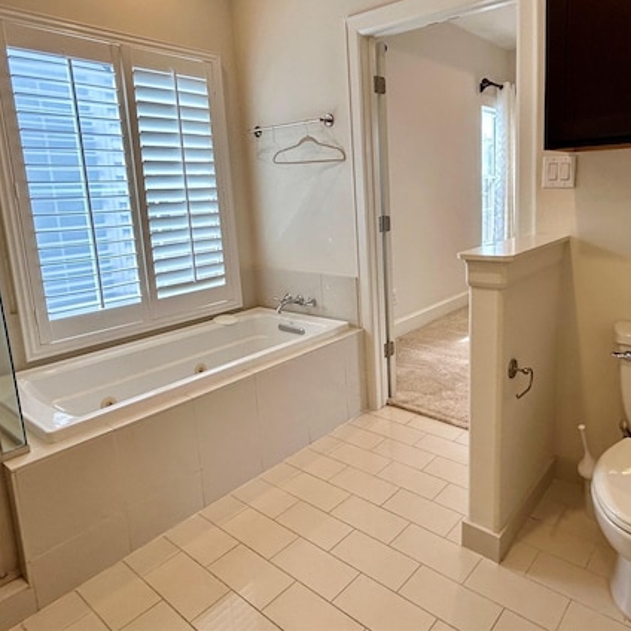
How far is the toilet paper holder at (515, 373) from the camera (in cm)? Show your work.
Endpoints: (512, 358), (526, 395)
Physical size ≈ 13.8 cm
Size in the image = √((526 − 512)² + (395 − 358)²) = 40 px
Focal length ≈ 490 px
Depth = focal length × physical size ÷ size in the image = 490 × 13.8 ÷ 40 = 169.1 cm
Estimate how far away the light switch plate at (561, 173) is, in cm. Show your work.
Endpoints: (559, 153), (559, 189)
Physical size ≈ 14.3 cm
Size in the image = 189 − 153 = 36 px
Depth = focal length × physical size ÷ size in the image = 490 × 14.3 ÷ 36 = 194.6 cm
